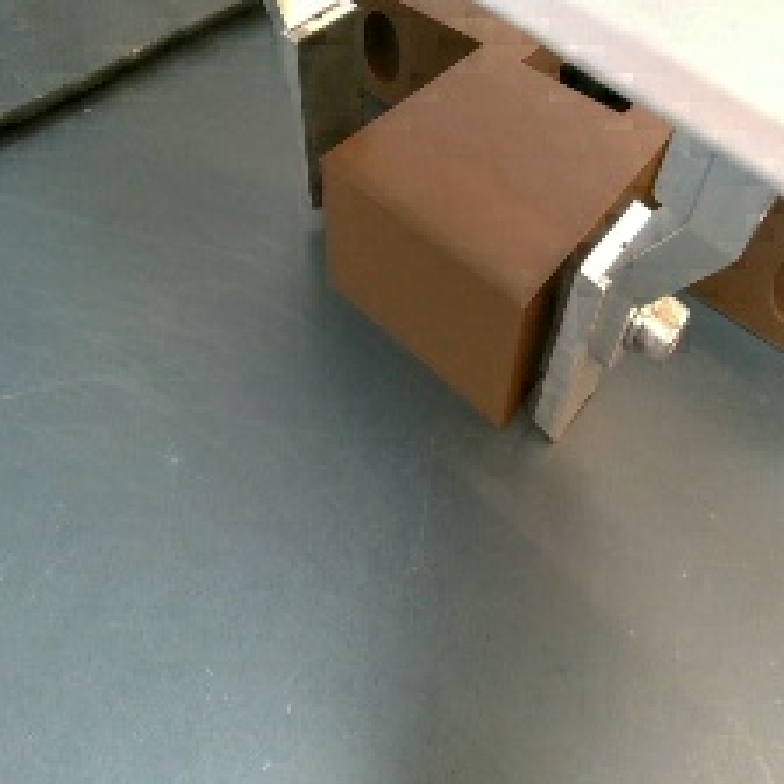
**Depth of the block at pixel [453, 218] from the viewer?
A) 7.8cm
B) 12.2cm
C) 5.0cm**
B) 12.2cm

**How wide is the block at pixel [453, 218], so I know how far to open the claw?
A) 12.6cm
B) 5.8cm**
B) 5.8cm

